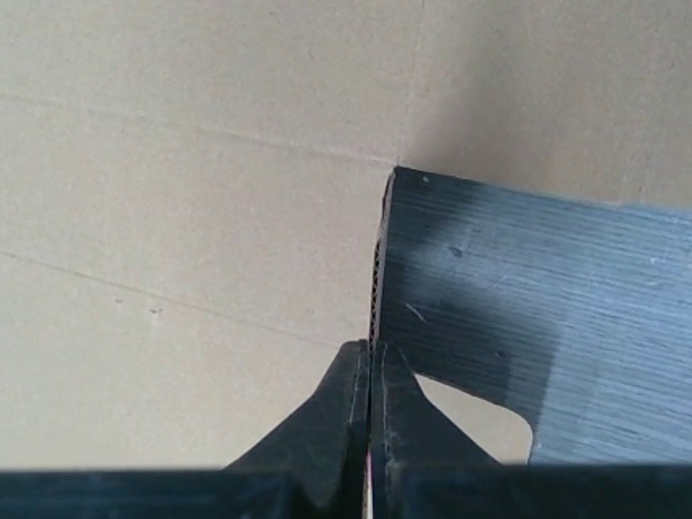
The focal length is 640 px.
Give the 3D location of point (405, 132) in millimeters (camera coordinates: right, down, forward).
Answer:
(19, -40, 204)

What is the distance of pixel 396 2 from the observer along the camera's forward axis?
19.2 cm

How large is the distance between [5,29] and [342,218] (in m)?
0.141

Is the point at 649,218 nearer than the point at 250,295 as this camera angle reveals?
Yes

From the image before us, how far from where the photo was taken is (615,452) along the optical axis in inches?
9.04

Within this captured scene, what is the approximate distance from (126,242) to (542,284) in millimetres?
163

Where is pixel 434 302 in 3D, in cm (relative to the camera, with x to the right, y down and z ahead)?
(3.3, 1.6, 23.3)

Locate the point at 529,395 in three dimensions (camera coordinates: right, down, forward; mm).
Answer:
(69, 51, 233)

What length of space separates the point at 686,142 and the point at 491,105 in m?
0.057

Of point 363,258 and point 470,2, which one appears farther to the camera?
point 363,258

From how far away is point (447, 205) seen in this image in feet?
0.717

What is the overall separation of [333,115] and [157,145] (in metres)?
0.071

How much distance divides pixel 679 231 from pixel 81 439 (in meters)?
0.283

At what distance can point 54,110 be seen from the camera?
24.4 centimetres

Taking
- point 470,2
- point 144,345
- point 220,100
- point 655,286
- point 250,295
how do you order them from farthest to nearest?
point 144,345
point 250,295
point 220,100
point 655,286
point 470,2

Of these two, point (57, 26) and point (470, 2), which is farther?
point (57, 26)

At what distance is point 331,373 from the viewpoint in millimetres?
121

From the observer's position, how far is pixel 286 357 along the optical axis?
0.252m

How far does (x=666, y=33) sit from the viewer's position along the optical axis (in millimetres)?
171

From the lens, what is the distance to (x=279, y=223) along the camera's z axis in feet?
0.768

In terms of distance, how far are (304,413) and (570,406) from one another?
16.1 centimetres

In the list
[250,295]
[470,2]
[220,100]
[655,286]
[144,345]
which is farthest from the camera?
[144,345]

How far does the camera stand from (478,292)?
226mm
